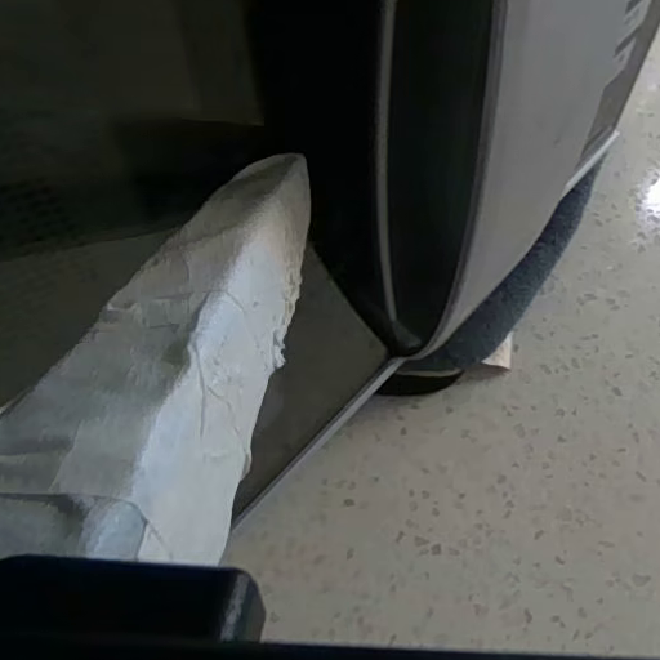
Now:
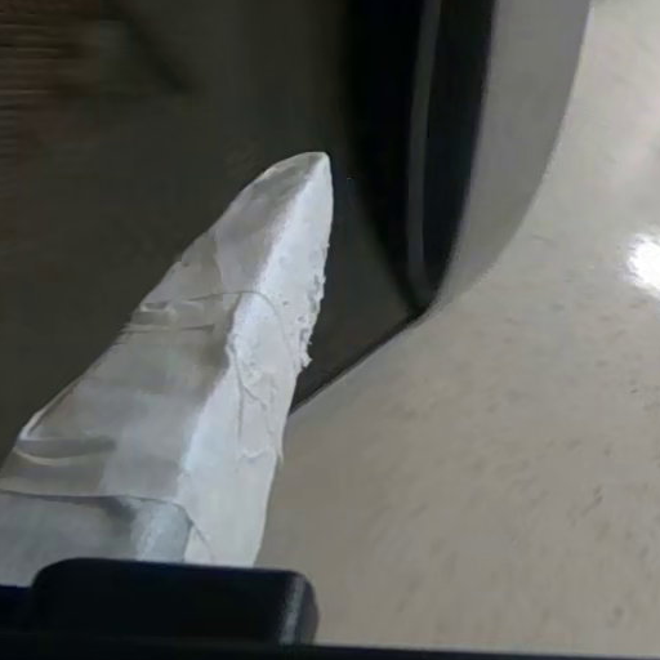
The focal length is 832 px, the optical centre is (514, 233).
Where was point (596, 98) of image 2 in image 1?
[655, 105]
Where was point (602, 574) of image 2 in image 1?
out of view
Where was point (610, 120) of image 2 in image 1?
out of view
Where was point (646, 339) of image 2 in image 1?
out of view
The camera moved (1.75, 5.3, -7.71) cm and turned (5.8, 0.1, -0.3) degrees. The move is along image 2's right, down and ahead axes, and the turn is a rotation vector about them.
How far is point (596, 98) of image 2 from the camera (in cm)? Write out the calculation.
Match in image 1: (655, 105)
Lens distortion: small
Corrected for the turn = (655, 105) rotated by (-5.8, -0.1, 0.3) degrees = (653, 191)
Disparity in y = 191 - 98 = 93 px
Pixels from centre = 191 - 233 = -42 px
Depth = (focal length × move down - pixels from centre × move ahead) / disparity = (832 × 5.3 - (-42) × (-7.71)) / 93 = (4409.6 - 323.82) / 93 = 4085.78 / 93 = 43.9 cm
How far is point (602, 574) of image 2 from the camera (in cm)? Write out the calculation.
Match in image 1: out of view, so can't triangulate
Depth ≈ 29.8 cm
